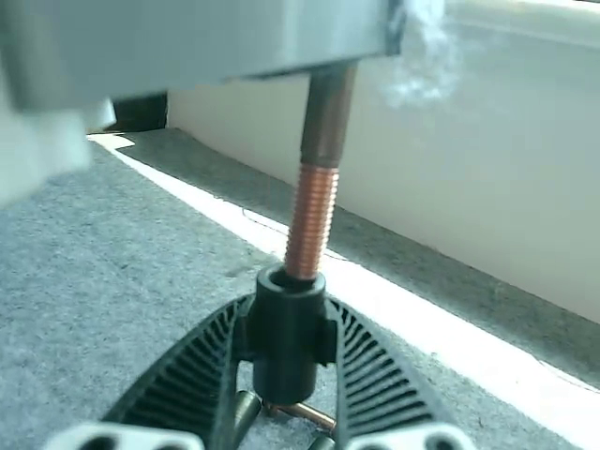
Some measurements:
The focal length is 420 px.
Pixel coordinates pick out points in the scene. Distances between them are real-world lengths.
distance between the spot at pixel (x=194, y=413) and the spot at pixel (x=502, y=356)	33.8 cm.
the spot at pixel (x=163, y=170) z distance from camera	59.5 cm.
the spot at pixel (x=34, y=287) → the spot at pixel (x=420, y=361) length	30.9 cm.
front-most of the spot at pixel (x=420, y=361), the spot at pixel (x=194, y=413)	The spot at pixel (x=194, y=413).
less depth (the spot at pixel (x=217, y=428) vs the spot at pixel (x=502, y=356))	The spot at pixel (x=217, y=428).
the spot at pixel (x=543, y=373) camera range	34.4 cm.
